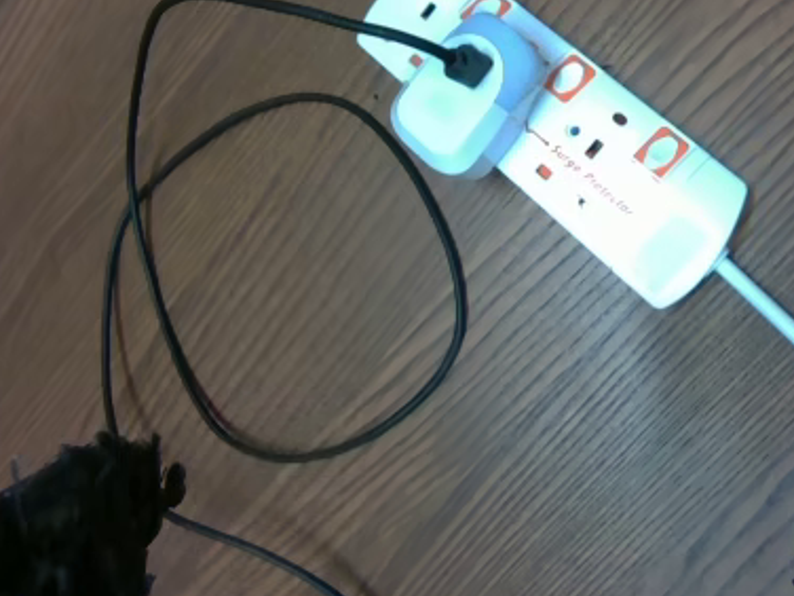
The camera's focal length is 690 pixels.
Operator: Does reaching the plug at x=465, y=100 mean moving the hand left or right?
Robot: Easy: left.
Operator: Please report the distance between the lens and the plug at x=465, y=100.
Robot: It's about 11.4 in away.
